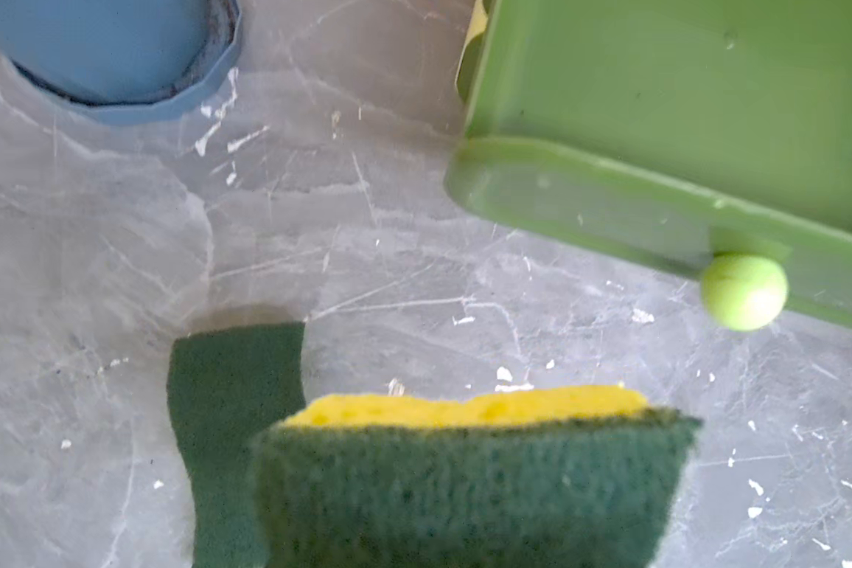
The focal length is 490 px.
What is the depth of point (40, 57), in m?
0.245
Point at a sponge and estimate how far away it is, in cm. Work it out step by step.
Pixel: (462, 528)
Edges: (269, 563), (647, 563)
Size in pixels = 647 - 269 = 378 px
True size ≈ 5.4 cm
Depth = focal length * true size / size in pixels = 490 * 5.4 / 378 = 7.0 cm
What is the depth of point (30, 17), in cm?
21.5
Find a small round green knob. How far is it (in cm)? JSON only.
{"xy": [742, 282], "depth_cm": 14.9}
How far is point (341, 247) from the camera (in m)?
0.303
